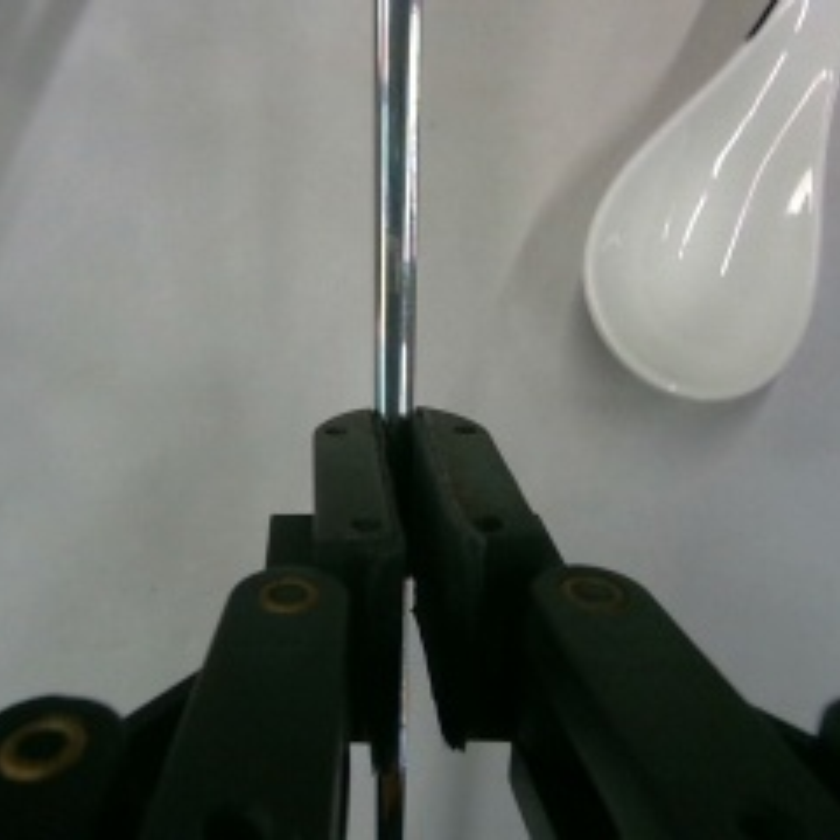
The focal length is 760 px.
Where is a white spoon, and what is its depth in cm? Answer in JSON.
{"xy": [705, 232], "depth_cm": 13.9}
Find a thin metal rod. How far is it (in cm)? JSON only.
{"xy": [400, 176], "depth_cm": 8.7}
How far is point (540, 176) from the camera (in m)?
0.15
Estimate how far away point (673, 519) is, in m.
0.15
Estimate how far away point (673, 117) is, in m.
0.14
